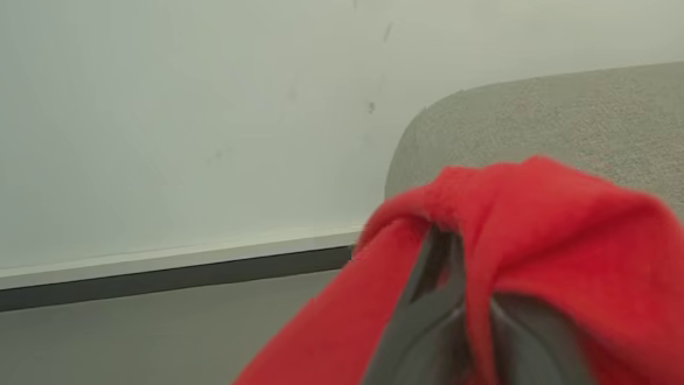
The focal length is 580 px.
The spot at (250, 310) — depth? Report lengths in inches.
32.5in
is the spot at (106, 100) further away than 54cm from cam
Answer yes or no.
Yes
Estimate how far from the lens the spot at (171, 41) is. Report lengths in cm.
68.6cm
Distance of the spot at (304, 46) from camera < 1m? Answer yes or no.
Yes
